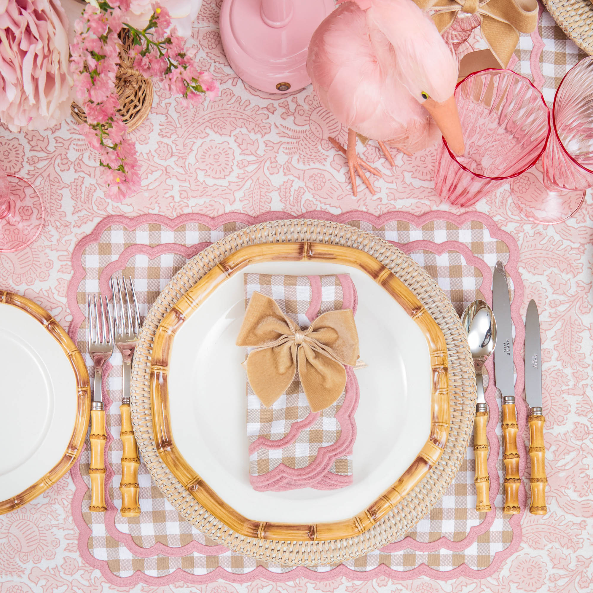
- Give me the depth of the white dinner plate at (227,400). I need it in mm.
- 605 mm
- Find the distance between the tan gingham placemat at (157,519) and the rattan charger plate at (455,386). I need it in mm.
- 313 mm
- depth of the spot at (157,199)
I need it in mm.
- 625 mm
- What's the range from the camera to the rattan charger plate at (455,386) (mm)?
- 591 mm
- Check whether the distance from the camera to the silver knife at (506,385) exceeds 330 mm.
- Yes
